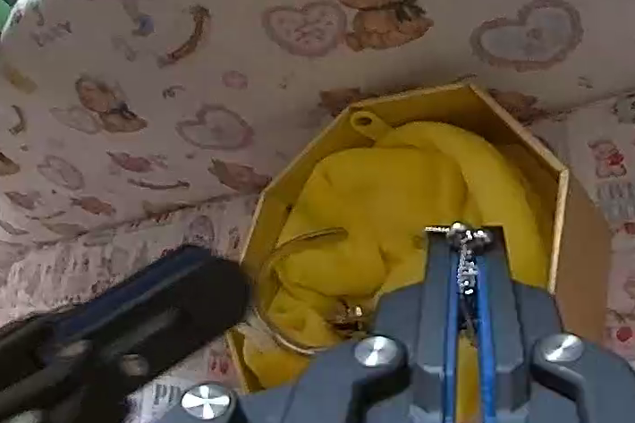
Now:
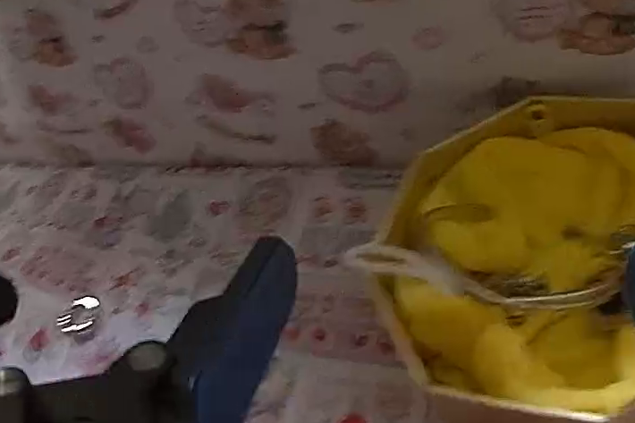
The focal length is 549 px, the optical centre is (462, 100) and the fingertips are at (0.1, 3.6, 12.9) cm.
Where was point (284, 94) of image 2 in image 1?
[167, 152]
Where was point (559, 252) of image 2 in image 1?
[410, 263]
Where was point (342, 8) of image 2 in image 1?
[156, 78]
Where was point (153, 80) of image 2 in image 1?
[77, 165]
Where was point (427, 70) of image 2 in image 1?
[253, 105]
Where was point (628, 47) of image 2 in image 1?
[423, 29]
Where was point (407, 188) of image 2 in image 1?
[259, 224]
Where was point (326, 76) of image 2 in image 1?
[184, 132]
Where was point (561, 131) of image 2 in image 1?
[394, 129]
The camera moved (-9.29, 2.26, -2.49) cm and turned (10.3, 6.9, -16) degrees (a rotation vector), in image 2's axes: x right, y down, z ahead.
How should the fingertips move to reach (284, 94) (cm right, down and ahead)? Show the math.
Match in image 1: (167, 152)
Lens distortion: too large to triangulate
Estimated depth ~ 23.1 cm
Right of the camera ~ -7.8 cm
Down from the camera ~ -0.3 cm
From the fingertips = (right, down, depth) - fingertips = (-7.8, -0.3, 23.1) - (0.1, 3.6, 12.9) = (-7.9, -3.9, 10.2) cm
If I closed now, would that point be between the fingertips? no
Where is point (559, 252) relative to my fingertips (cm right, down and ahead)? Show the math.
Match in image 1: (410, 263)
Lens distortion: small
Corrected for the turn = (410, 263) rotated by (-10.3, -6.9, 16) degrees = (274, 349)
Shift in x = 274 - 559 = -285 px
Pixels from centre = 274 - 462 = -188 px
Depth = (focal length * move right - pixels from centre * move ahead) / shift = (549 * (-9.29) - (-188) * (-2.49)) / (-285) = (-5100.21 - 468.12) / (-285) = -5568.33 / (-285) = 19.5 cm
Right of the camera ~ 3.6 cm
Down from the camera ~ 5.6 cm
From the fingertips = (right, down, depth) - fingertips = (3.6, 5.6, 19.5) - (0.1, 3.6, 12.9) = (3.5, 2.0, 6.6) cm
If I closed now, would that point be between the fingertips? no
